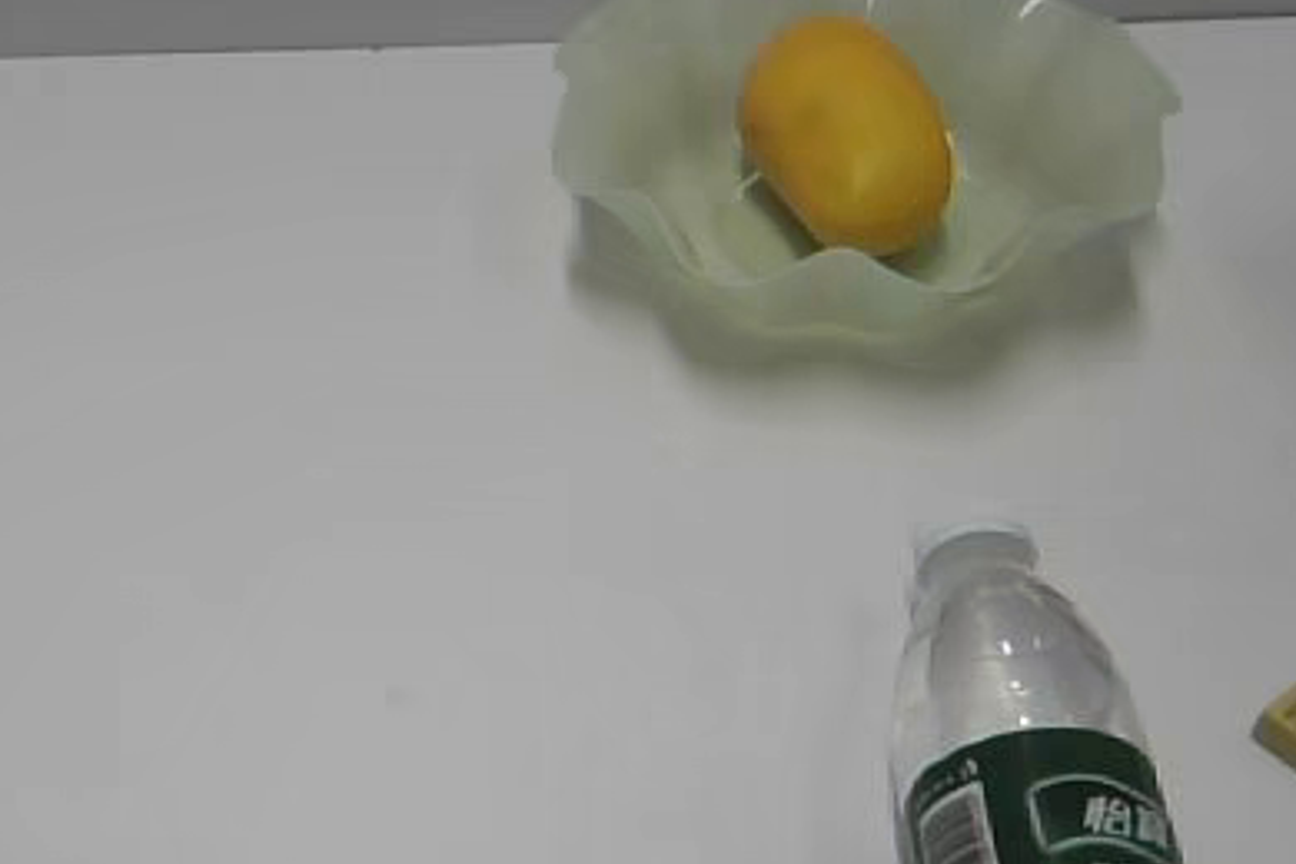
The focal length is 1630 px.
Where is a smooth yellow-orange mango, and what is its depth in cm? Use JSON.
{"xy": [835, 111], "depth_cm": 55.7}
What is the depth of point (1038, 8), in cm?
59.8
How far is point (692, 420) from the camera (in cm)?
53.3
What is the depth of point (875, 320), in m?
0.543
